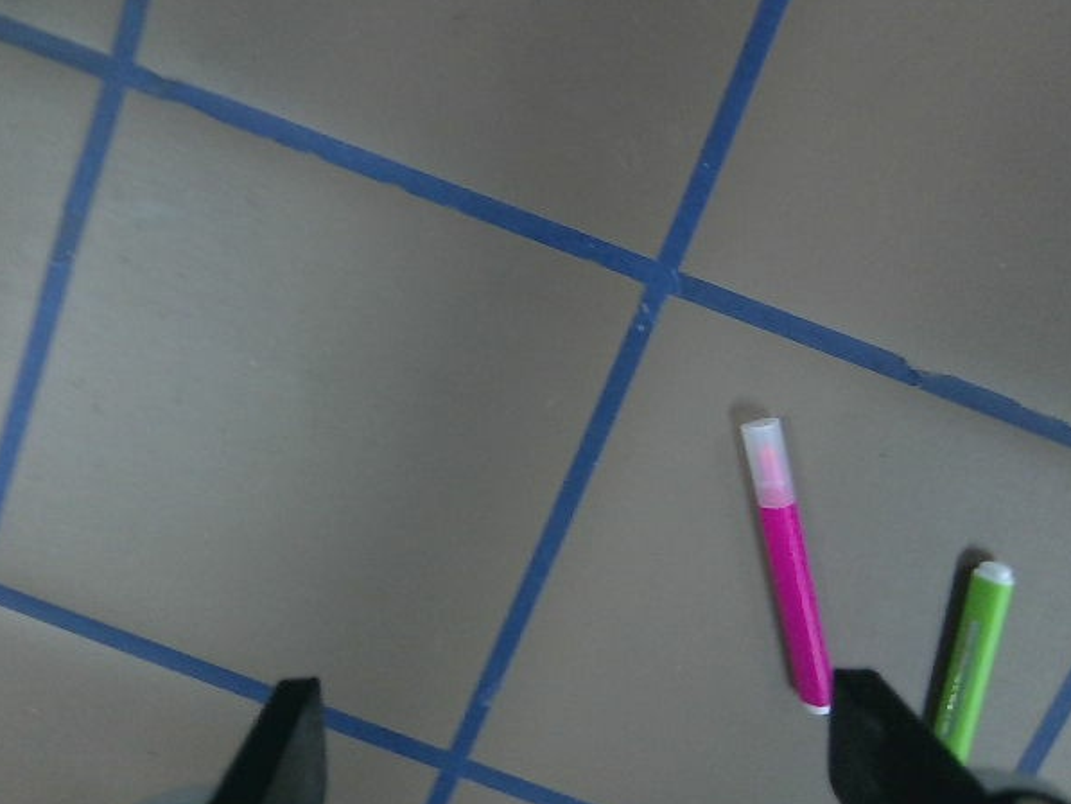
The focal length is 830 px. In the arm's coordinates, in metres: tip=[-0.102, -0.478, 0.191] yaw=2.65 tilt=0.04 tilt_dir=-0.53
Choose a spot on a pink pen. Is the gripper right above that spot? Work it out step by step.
Pink pen: pixel (763, 436)
Spot straight below the gripper: (555, 475)
Offset right in the picture ≈ 0.087 m
Offset up in the picture ≈ 0.016 m
Picture right, in the arm's axes = (cos(yaw), sin(yaw)) = (cos(2.65), sin(2.65)) = (-0.882, 0.472)
Picture up, in the arm's axes = (-sin(yaw), cos(yaw)) = (-0.472, -0.882)
Move = offset right · picture right + offset up · picture up = 0.087 · (-0.882, 0.472) + 0.016 · (-0.472, -0.882) = (-0.084, 0.027) m
New position = tip + move = (-0.102, -0.478) + (-0.084, 0.027) = (-0.186, -0.451) m
Length of the move = √((-0.084)² + 0.027²) = 0.088 m
Lined up (within 0.02 m)? 0.088 ≥ 0.02, so no
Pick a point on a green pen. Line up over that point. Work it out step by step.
Green pen: pixel (991, 582)
Spot straight below the gripper: (555, 475)
Offset right in the picture ≈ 0.180 m
Offset up in the picture ≈ -0.046 m
Picture right, in the arm's axes = (cos(yaw), sin(yaw)) = (cos(2.65), sin(2.65)) = (-0.882, 0.472)
Picture up, in the arm's axes = (-sin(yaw), cos(yaw)) = (-0.472, -0.882)
Move = offset right · picture right + offset up · picture up = 0.180 · (-0.882, 0.472) + (-0.046) · (-0.472, -0.882) = (-0.137, 0.126) m
New position = tip + move = (-0.102, -0.478) + (-0.137, 0.126) = (-0.239, -0.352) m
Length of the move = √((-0.137)² + 0.126²) = 0.186 m
Lined up before the move (within 0.02 m)? 0.186 ≥ 0.02, so no
